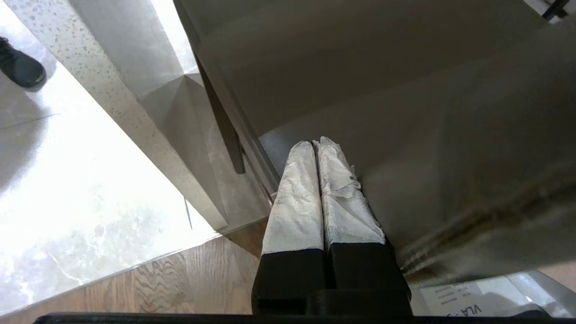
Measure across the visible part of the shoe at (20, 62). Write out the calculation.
Actual span ~ 10.8 cm
Endpoints: (9, 78), (26, 54)
Span in the image = sqrt((26 - 9)**2 + (78 - 54)**2) = 29 px
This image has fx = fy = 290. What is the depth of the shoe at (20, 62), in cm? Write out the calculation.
Distance from the camera = focal length * actual span / span in the image = 290 * 10.8 / 29 = 108.0 cm
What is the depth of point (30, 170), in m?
0.90
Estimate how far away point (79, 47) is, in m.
0.24
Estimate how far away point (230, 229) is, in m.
0.83
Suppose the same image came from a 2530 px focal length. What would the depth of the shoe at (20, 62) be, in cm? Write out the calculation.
Distance from the camera = focal length * actual span / span in the image = 2530 * 10.8 / 29 = 942.2 cm
